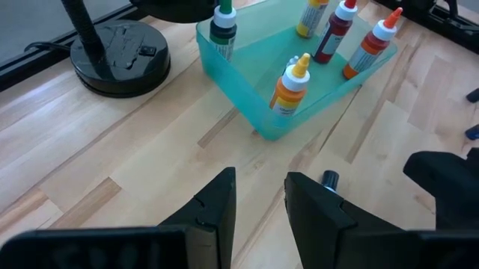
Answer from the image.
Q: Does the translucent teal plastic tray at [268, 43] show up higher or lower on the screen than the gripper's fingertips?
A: Higher
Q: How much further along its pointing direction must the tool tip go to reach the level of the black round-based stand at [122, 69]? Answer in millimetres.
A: Approx. 225 mm
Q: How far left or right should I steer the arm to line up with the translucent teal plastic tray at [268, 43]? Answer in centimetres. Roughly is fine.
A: 3 cm right
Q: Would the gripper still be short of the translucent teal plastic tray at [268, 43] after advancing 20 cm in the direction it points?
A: Yes
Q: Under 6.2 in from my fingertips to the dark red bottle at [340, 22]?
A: No
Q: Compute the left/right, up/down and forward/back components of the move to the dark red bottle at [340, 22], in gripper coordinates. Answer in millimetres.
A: 132 mm right; 93 mm up; 288 mm forward
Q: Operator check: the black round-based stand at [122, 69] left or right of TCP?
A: Left
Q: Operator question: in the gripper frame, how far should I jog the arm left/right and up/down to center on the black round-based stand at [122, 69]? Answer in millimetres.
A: 165 mm left; 31 mm up
